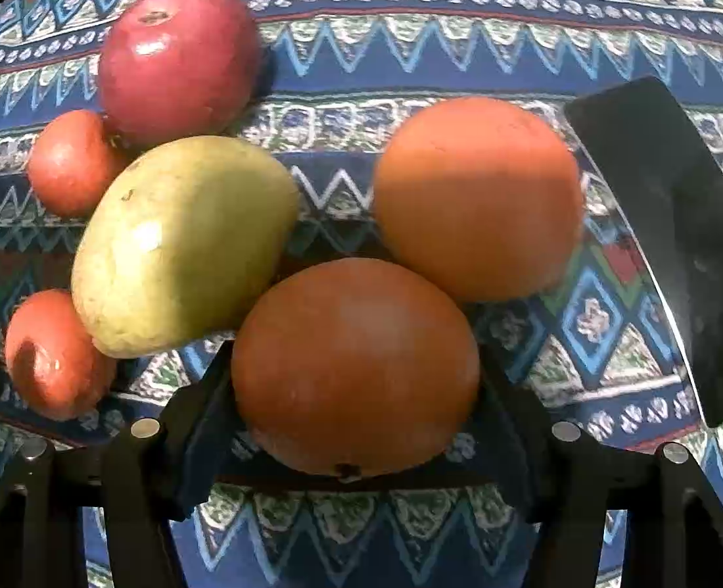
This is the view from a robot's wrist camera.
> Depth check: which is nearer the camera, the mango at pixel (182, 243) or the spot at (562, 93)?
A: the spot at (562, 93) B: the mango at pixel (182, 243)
B
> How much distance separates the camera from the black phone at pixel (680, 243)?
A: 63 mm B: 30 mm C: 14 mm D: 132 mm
D
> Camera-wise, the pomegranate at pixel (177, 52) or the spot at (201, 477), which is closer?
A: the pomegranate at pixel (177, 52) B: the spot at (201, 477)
B
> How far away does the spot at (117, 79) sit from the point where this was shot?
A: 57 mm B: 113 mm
B
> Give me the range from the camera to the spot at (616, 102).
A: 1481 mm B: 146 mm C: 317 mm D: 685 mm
B
